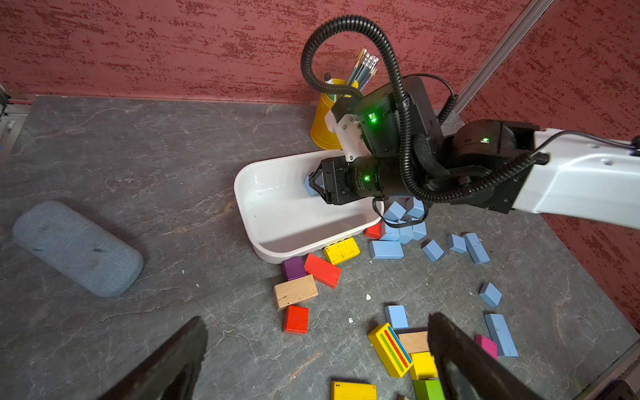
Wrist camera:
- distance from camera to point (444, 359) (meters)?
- about 0.084 meters
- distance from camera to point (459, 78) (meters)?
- about 0.743 meters
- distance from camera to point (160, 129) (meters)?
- about 0.444 meters
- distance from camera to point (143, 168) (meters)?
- about 0.391 meters
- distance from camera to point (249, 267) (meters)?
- about 0.351 meters
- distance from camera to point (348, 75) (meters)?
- about 0.597 meters
